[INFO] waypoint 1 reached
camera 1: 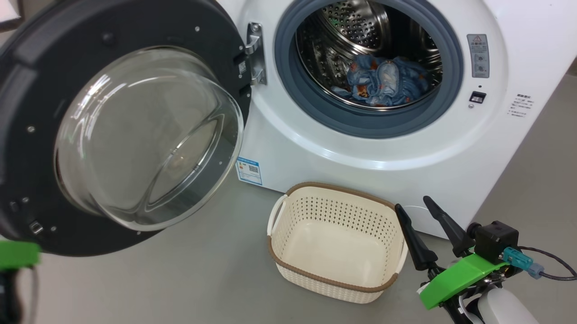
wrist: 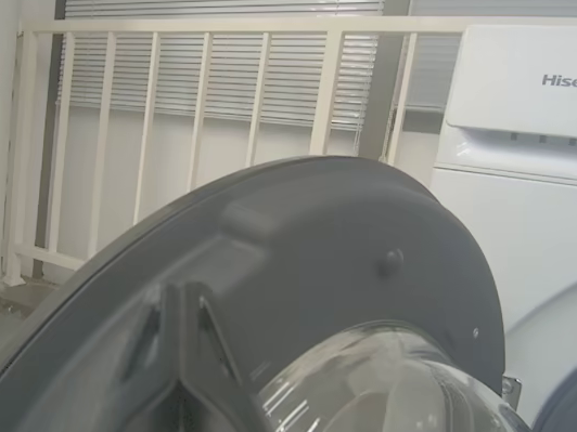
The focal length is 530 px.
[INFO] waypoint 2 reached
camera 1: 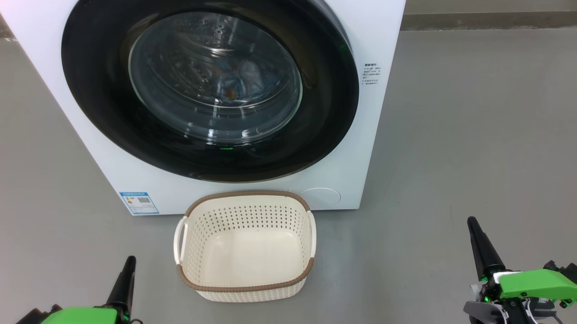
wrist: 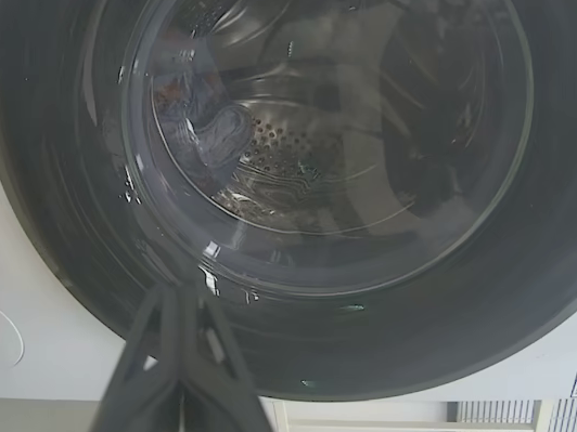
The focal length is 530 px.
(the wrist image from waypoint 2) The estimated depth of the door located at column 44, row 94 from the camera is 34cm.
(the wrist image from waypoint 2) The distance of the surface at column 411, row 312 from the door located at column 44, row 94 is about 32cm.
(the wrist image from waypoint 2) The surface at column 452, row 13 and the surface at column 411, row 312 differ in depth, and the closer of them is the surface at column 452, row 13.
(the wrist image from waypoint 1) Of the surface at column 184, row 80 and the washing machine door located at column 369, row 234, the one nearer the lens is the washing machine door located at column 369, row 234.
